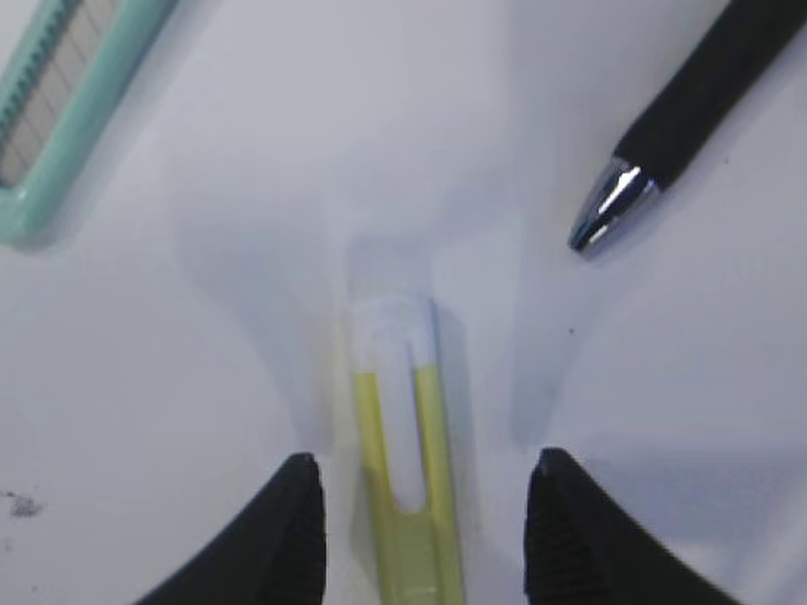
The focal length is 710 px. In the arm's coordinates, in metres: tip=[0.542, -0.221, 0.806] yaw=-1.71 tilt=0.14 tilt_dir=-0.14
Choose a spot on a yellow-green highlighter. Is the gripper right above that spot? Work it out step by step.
Yellow-green highlighter: pixel (398, 385)
Going straight down, the gripper lands at: (421, 468)
Gap right in the picture ≈ -0.004 m
Gap up in the picture ≈ 0.015 m
Picture right, in the arm's axes = (cos(yaw), sin(yaw)) = (cos(-1.71), sin(-1.71)) = (-0.139, -0.990)
Picture up, in the arm's axes = (-sin(yaw), cos(yaw)) = (0.990, -0.139)
Move = gap right × picture right + gap up × picture up = -0.004 × (-0.139, -0.990) + 0.015 × (0.990, -0.139) = (0.015, 0.002) m
New position = tip + move = (0.542, -0.221) + (0.015, 0.002) = (0.557, -0.219) m
Distance to move = √(0.015² + 0.002²) = 0.015 m
Lined up (within 0.02 m)? 0.015 < 0.02, so yes
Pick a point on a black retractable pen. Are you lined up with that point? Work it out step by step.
Black retractable pen: pixel (753, 29)
Going straight down, the gripper lands at: (421, 468)
Gap right in the picture ≈ 0.053 m
Gap up in the picture ≈ 0.071 m
Picture right, in the arm's axes = (cos(yaw), sin(yaw)) = (cos(-1.71), sin(-1.71)) = (-0.139, -0.990)
Picture up, in the arm's axes = (-sin(yaw), cos(yaw)) = (0.990, -0.139)
Move = gap right × picture right + gap up × picture up = 0.053 × (-0.139, -0.990) + 0.071 × (0.990, -0.139) = (0.063, -0.062) m
New position = tip + move = (0.542, -0.221) + (0.063, -0.062) = (0.605, -0.283) m
Distance to move = √(0.063² + (-0.062)²) = 0.088 m
Lined up (within 0.02 m)? 0.088 ≥ 0.02, so no
